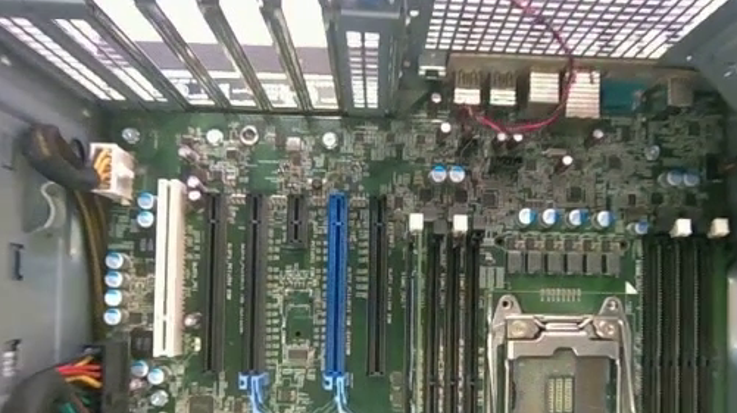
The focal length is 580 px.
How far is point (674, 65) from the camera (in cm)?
27.8
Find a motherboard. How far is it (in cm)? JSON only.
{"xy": [361, 303], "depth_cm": 29.6}
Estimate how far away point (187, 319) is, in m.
0.281
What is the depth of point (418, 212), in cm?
30.0
